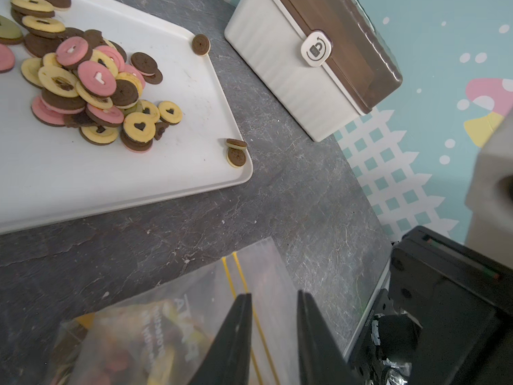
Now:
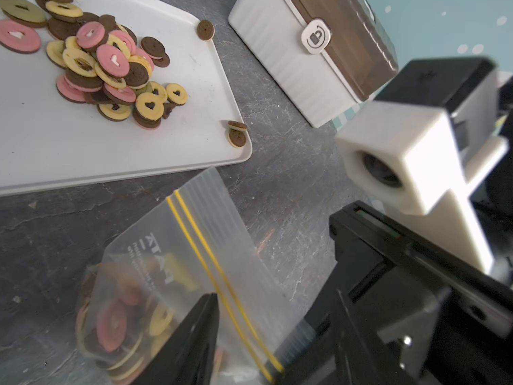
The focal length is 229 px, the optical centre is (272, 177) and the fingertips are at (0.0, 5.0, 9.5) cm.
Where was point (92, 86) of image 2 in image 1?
[72, 107]
